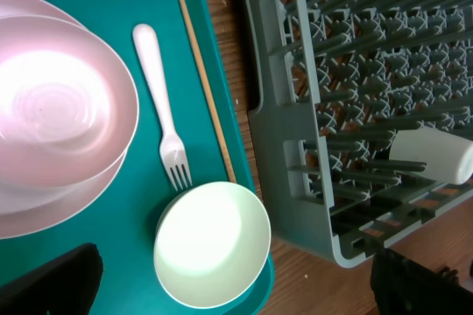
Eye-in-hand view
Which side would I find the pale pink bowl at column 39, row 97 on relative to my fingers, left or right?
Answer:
Left.
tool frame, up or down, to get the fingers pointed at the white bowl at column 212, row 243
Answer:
Down.
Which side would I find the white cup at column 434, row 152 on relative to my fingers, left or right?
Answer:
Right.
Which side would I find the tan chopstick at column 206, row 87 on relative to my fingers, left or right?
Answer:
Left.
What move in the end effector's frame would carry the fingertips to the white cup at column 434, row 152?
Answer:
25.0 cm to the right, then 7.9 cm down, then 25.6 cm forward.
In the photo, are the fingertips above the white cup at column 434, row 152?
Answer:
No.
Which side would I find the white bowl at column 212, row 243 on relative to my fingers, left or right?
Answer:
Left.
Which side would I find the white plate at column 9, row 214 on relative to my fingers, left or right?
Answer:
Left.
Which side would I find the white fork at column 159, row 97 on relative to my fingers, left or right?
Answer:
Left.
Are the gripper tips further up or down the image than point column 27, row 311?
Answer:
Up.
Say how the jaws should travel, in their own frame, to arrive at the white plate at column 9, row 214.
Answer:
18.4 cm to the left, then 6.9 cm down, then 11.3 cm forward.
